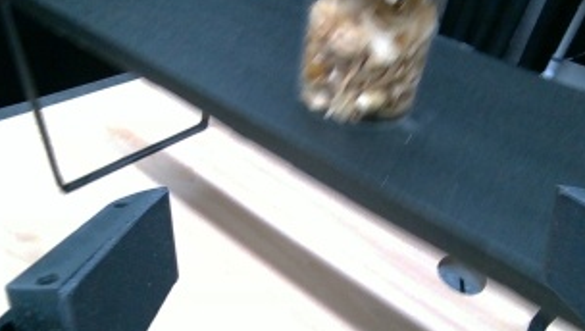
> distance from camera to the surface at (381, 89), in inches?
about 8.5 inches
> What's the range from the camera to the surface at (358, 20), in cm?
about 20.0 centimeters
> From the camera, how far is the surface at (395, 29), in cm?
about 20.0 centimeters
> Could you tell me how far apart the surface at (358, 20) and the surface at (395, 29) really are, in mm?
about 18 millimeters
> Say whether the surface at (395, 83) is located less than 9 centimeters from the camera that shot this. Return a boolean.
false
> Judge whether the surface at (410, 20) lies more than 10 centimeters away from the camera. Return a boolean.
true
